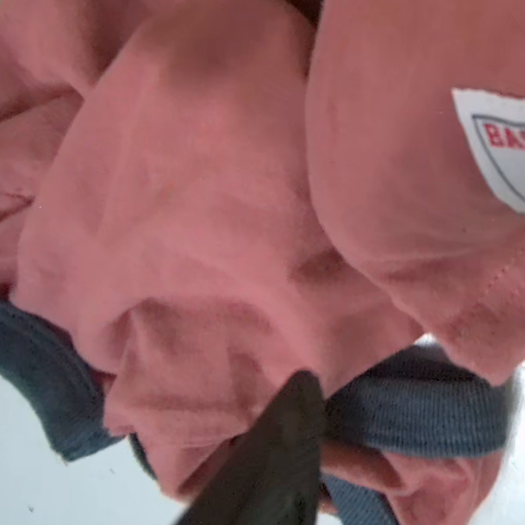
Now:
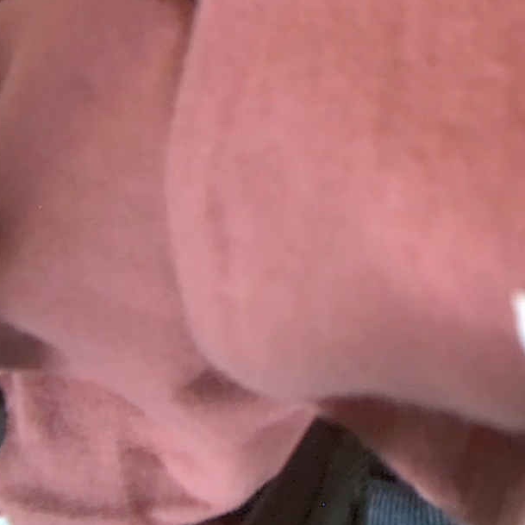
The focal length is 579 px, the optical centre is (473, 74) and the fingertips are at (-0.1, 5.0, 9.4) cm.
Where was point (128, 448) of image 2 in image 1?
[236, 354]
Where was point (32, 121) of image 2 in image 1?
[179, 96]
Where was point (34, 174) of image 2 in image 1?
[181, 128]
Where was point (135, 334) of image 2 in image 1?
[266, 226]
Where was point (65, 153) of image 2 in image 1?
[206, 112]
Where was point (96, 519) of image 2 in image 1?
[212, 412]
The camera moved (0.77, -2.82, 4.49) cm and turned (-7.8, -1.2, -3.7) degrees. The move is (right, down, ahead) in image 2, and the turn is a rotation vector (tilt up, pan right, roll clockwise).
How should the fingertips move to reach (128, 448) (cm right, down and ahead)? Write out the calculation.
In image 1: (236, 354)
Lens distortion: small
Without the rotation = (236, 354) rotated by (7.8, 1.2, 3.7) degrees = (248, 246)
Disparity in y = 246 − 448 = -202 px
Pixels from centre = 246 − 74 = 172 px
Depth = (focal length × move down − pixels from centre × move ahead) ÷ disparity = (579 × (-2.82) − 172 × 4.49) ÷ (-202) = (-1632.78 − 772.28) ÷ (-202) = -2405.06 ÷ (-202) = 11.9 cm
Right of the camera ≈ -7.1 cm
Down from the camera ≈ 7.2 cm
Offset = (right, down, depth) − fingertips = (-7.1, 7.2, 11.9) − (-0.1, 5.0, 9.4) = (-7.0, 2.2, 2.5) cm
Would the fingertips close on that exact spot? no
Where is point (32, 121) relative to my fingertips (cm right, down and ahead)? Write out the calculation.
In image 1: (179, 96)
Lens distortion: small
Without the rotation = (179, 96) rotated by (7.8, 1.2, 3.7) degrees = (194, -1)
Disparity in x = 194 − 32 = 162 px
Pixels from centre = 194 − 473 = -279 px
Depth = (focal length × move right − pixels from centre × move ahead) ÷ disparity = (579 × 0.77 − (-279) × 4.49) ÷ 162 = (445.83 − (-1252.71)) ÷ 162 = 1698.54 ÷ 162 = 10.5 cm
Right of the camera = (x − centre x) × depth ÷ focal length = (32 − 473) × 10.5 ÷ 579 = -8.0 cm
Down from the camera = (y − centre y) × depth ÷ focal length = (121 − 74) × 10.5 ÷ 579 = 0.9 cm
Offset = (right, down, depth) − fingertips = (-8.0, 0.9, 10.5) − (-0.1, 5.0, 9.4) = (-7.9, -4.1, 1.1) cm
Would the fingertips close on that exact spot? no
